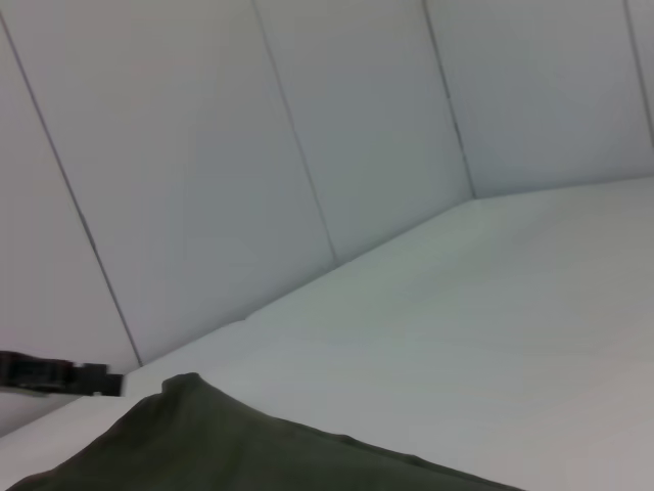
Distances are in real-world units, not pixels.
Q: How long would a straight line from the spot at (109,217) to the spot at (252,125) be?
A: 274mm
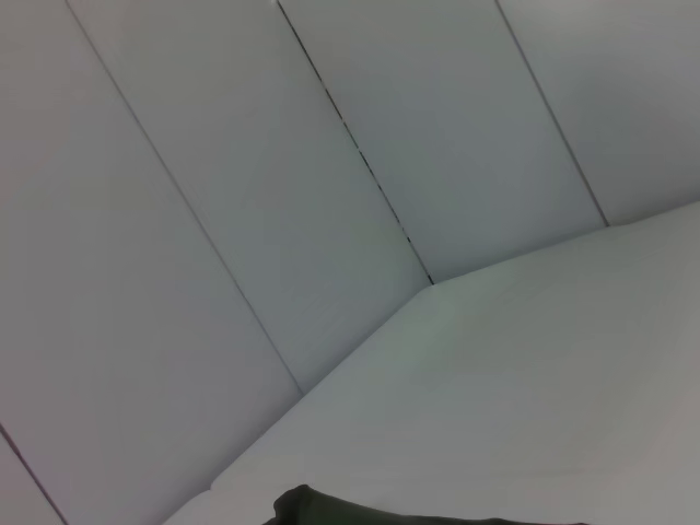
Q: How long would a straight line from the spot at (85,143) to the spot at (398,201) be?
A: 556mm
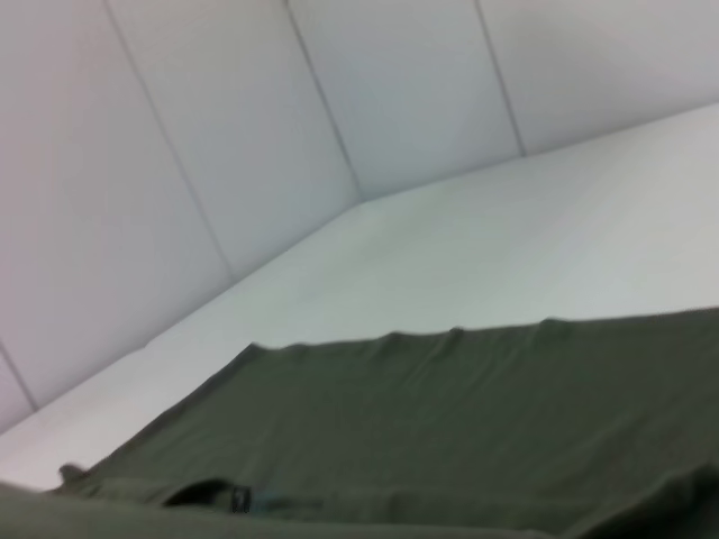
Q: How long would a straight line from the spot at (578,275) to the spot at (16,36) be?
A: 815mm
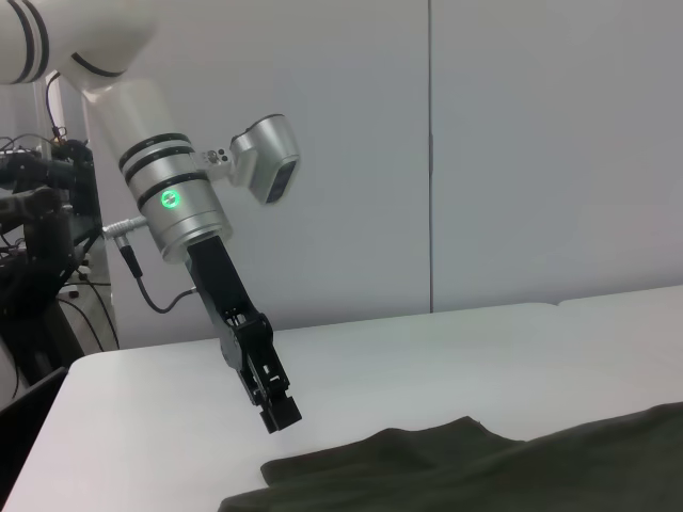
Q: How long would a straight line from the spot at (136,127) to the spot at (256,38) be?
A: 313mm
